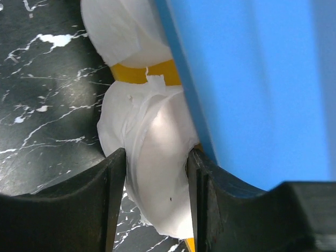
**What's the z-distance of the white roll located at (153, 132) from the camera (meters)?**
0.13 meters.

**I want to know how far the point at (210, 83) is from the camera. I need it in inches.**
5 inches.

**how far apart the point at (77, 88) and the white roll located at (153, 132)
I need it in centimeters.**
13 centimeters.

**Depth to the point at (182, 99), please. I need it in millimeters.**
131 millimeters.

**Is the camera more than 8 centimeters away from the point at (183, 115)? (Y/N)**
Y.

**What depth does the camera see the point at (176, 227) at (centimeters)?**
14 centimeters.

